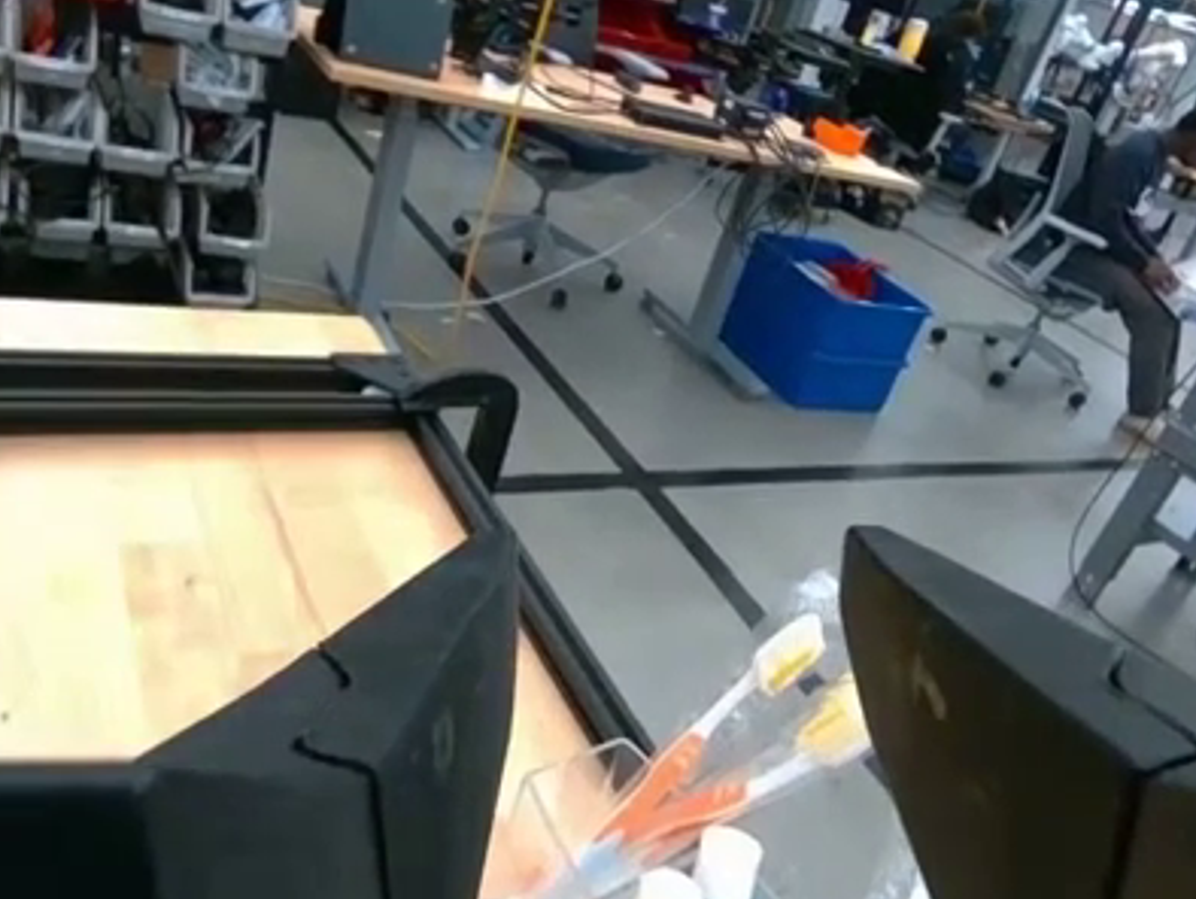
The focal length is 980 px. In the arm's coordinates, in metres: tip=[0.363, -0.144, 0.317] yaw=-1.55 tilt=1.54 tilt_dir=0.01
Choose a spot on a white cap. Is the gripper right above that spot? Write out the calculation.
White cap: pixel (733, 848)
Spot straight below the gripper: below the image
Offset right in the image ~ 0.102 m
Offset up in the image ~ 0.172 m
Image right, in the arm's axes = (cos(yaw), sin(yaw)) = (cos(-1.55), sin(-1.55)) = (0.021, -1.000)
Image up, in the arm's axes = (-sin(yaw), cos(yaw)) = (1.000, 0.021)
Move = offset right * image right + offset up * image up = 0.102 * (0.021, -1.000) + 0.172 * (1.000, 0.021) = (0.174, -0.098) m
Target = tip + move = (0.363, -0.144) + (0.174, -0.098) = (0.537, -0.242) m
Length of the move = sqrt(0.174**2 + (-0.098)**2) = 0.200 m
Lined up (within 0.02 m)? 0.200 >= 0.02, so no
